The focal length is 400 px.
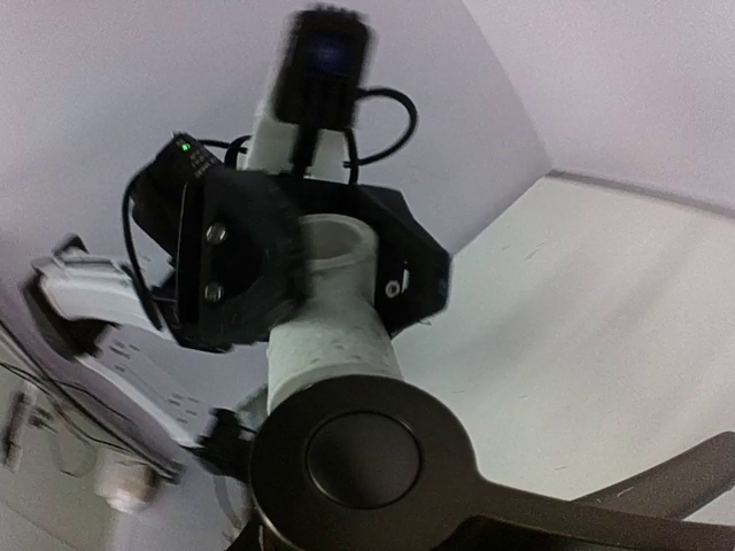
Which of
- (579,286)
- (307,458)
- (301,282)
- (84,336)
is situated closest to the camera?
(307,458)

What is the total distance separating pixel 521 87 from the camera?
2.212 ft

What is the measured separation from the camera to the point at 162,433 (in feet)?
2.347

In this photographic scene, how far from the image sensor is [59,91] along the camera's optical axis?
46.6 centimetres

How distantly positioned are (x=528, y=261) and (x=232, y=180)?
55.4 centimetres

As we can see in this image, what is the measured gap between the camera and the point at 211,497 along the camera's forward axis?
1.998 ft

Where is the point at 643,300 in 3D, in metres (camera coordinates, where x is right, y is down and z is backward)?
(0.349, 0.029, -0.399)

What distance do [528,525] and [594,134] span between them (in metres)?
0.734

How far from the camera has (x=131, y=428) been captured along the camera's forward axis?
2.254 ft

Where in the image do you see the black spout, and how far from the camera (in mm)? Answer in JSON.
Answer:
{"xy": [362, 459], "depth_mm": 47}

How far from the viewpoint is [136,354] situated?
430 millimetres

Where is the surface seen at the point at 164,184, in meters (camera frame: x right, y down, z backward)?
(-0.114, -0.054, -0.210)

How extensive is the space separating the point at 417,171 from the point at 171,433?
1.911ft

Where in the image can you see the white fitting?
(327, 316)

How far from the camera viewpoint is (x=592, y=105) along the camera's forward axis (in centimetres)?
54.3

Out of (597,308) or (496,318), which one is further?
(496,318)

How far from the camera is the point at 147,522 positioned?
2.155 feet

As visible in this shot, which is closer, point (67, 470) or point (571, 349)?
point (571, 349)

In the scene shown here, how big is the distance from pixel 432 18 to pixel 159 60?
479 millimetres
